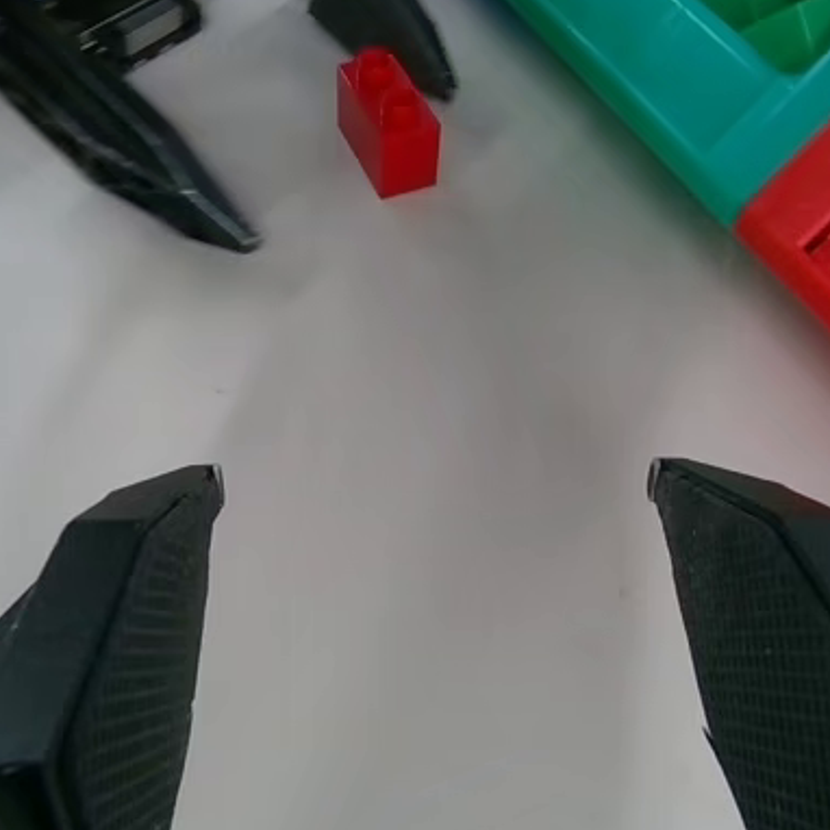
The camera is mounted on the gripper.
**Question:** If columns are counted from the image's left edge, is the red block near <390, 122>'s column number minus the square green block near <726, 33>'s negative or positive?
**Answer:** Negative.

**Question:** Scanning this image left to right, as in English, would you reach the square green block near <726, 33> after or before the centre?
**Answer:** After.

